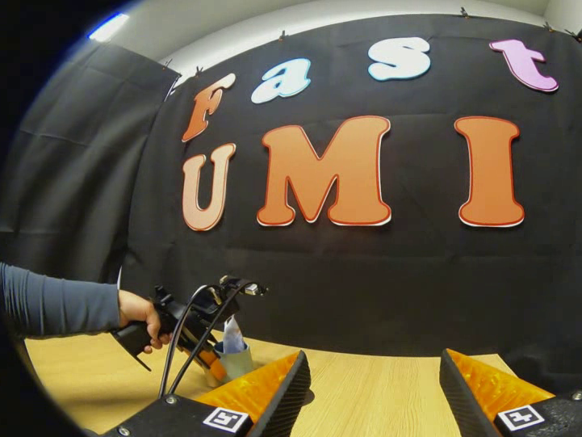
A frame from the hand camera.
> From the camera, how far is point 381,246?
Roughly 544 mm from the viewpoint.
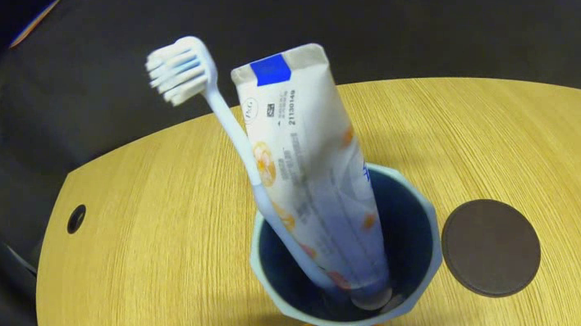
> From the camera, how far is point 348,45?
Roughly 284 mm from the viewpoint.
